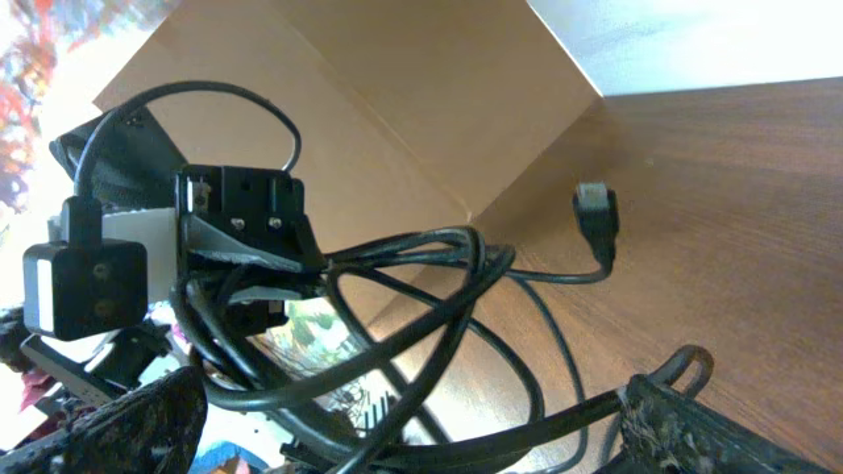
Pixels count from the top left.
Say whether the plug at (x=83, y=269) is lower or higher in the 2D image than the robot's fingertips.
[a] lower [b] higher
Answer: [b]
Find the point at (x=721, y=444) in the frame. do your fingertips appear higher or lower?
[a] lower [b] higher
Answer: [b]
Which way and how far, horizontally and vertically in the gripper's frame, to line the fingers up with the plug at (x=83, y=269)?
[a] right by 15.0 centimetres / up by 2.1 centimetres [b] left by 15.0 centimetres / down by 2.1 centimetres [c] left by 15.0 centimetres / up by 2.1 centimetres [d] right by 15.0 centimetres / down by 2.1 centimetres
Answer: [b]
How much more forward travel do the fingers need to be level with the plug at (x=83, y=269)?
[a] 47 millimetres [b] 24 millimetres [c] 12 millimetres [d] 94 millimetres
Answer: [d]
